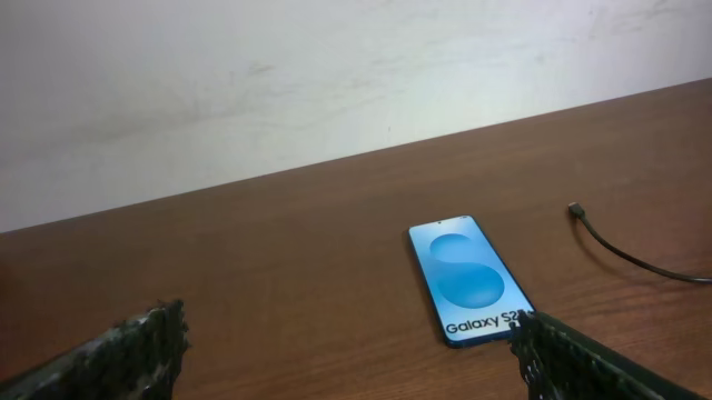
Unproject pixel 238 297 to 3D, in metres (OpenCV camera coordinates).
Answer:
(-0.122, 0.099, 0.371)

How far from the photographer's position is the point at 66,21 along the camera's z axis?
1.608 ft

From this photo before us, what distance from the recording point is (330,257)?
1.321 feet

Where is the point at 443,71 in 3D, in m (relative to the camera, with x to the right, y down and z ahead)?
(0.140, -0.210, 0.586)

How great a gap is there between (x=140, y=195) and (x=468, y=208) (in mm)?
540

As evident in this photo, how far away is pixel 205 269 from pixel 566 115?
62.5cm

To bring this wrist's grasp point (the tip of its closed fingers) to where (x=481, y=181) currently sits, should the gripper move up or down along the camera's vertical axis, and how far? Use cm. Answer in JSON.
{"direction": "up", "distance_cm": 5.9}

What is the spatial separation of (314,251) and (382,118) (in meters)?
0.292

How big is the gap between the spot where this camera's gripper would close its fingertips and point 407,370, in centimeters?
20.0

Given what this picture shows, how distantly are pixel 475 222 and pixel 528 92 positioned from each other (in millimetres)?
354

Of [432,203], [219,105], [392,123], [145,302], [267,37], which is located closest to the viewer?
[145,302]

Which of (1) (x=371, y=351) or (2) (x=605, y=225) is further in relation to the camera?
(2) (x=605, y=225)

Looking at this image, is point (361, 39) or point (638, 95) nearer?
point (361, 39)

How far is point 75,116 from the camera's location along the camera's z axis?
1.792 feet

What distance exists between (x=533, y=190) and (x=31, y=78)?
0.709m

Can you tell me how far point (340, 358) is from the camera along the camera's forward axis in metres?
0.288

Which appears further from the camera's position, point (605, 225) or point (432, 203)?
point (432, 203)

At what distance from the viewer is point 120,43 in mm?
510

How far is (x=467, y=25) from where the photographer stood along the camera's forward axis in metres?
0.556

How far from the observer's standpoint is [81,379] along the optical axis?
0.206 feet

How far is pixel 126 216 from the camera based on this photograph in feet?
1.928

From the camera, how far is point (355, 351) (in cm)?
29.1

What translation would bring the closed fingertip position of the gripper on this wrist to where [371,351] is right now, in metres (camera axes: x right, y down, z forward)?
(0.012, 0.087, 0.193)

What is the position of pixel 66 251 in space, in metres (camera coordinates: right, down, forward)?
(-0.423, 0.074, 0.520)

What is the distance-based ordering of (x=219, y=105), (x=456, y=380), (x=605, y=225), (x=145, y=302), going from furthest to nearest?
(x=219, y=105)
(x=145, y=302)
(x=605, y=225)
(x=456, y=380)

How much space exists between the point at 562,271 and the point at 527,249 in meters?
0.040

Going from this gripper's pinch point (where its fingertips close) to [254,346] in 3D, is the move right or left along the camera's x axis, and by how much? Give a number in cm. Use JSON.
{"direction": "left", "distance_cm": 8.8}
